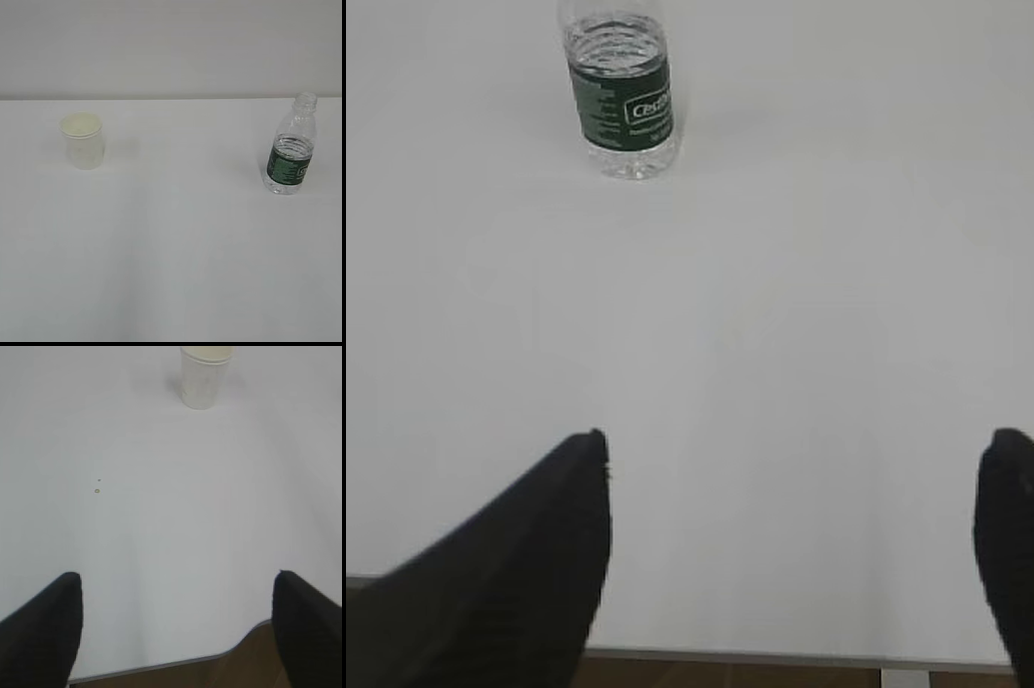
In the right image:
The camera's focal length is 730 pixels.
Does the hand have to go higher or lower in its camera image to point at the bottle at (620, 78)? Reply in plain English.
As shown by the wrist cam, the gripper reaches the bottle at (620, 78) in aim by moving up.
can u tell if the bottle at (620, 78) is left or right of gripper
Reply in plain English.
Horizontally, the bottle at (620, 78) is offset from the gripper to the left.
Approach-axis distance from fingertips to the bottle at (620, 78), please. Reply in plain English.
Along where the gripper points, the separation between its tips and the bottle at (620, 78) is 345 millimeters.
